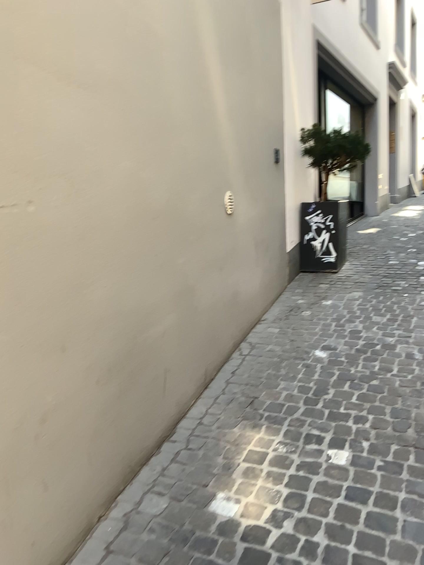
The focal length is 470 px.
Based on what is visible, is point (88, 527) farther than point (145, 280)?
No

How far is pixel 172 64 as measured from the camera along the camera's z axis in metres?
2.33

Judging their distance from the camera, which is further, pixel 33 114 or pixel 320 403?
pixel 320 403

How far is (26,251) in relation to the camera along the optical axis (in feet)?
4.67

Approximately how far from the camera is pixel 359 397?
8.13ft

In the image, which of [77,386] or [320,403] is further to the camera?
[320,403]

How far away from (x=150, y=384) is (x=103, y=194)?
2.94ft

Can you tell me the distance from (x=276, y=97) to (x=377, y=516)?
12.1 feet

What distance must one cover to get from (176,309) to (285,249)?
254 cm

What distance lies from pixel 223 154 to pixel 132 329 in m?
1.52

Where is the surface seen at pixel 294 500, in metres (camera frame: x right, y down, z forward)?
(0.31, 0.84, 1.78)

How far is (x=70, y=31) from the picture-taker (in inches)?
63.3

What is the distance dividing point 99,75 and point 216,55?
1.37m

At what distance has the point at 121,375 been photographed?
6.35 feet

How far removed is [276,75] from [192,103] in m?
2.06

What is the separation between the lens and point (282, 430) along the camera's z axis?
88.7 inches

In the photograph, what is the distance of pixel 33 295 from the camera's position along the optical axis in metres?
1.45

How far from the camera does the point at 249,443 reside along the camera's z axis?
2.18 m

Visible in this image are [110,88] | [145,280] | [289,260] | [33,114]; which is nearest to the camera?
[33,114]

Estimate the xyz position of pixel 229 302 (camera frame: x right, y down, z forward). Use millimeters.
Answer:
(113, 145, 3166)

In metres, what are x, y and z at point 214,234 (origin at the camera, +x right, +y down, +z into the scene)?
(0.01, -0.29, 2.90)

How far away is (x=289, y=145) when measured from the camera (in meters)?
4.79

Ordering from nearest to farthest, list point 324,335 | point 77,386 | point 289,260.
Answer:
point 77,386
point 324,335
point 289,260
